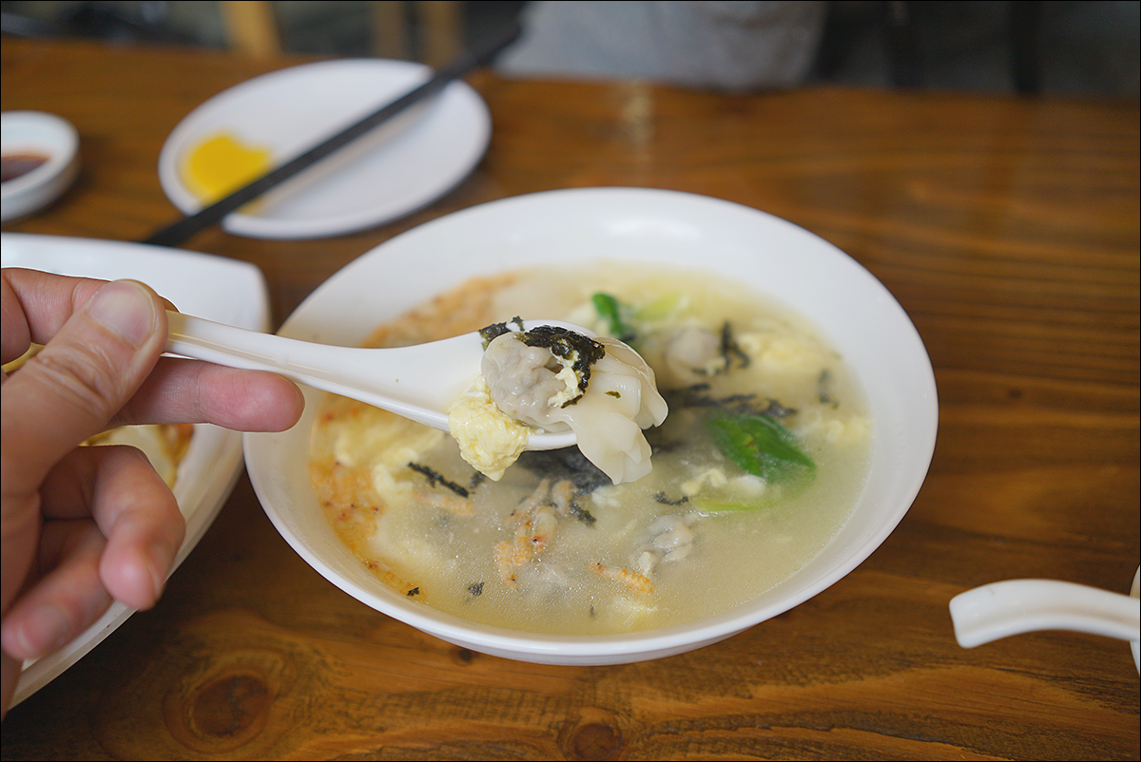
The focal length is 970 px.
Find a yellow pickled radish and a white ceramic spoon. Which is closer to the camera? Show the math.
Yellow pickled radish: at (222, 166), depth ≈ 44.8 cm
White ceramic spoon: at (358, 369), depth ≈ 26.8 cm
Comparison: 26.8 < 44.8
Answer: white ceramic spoon
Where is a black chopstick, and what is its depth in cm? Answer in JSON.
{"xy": [330, 143], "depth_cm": 41.2}
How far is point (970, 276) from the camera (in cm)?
36.3
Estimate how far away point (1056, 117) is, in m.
0.423
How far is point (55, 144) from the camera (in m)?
0.438
